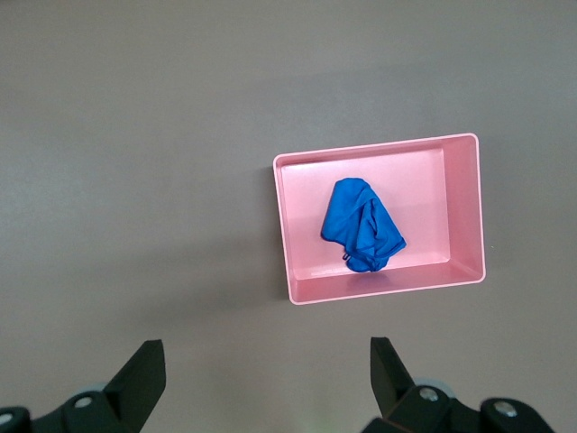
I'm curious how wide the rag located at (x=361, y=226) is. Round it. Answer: 10 centimetres
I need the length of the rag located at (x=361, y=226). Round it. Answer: 16 centimetres
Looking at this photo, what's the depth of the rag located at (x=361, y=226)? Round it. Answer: 60 centimetres
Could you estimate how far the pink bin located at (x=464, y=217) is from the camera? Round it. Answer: 59 centimetres
